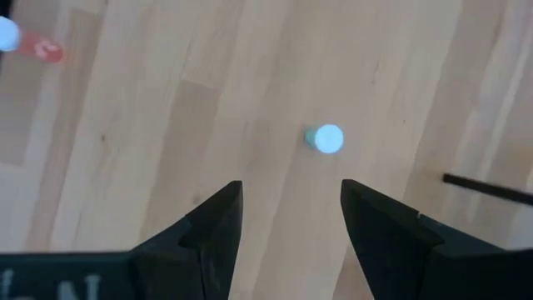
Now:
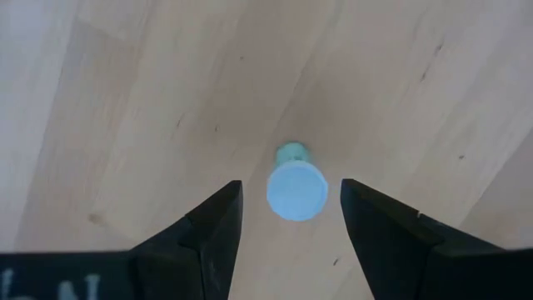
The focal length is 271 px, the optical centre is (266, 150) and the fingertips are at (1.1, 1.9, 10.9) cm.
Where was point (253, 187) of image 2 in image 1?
[293, 165]
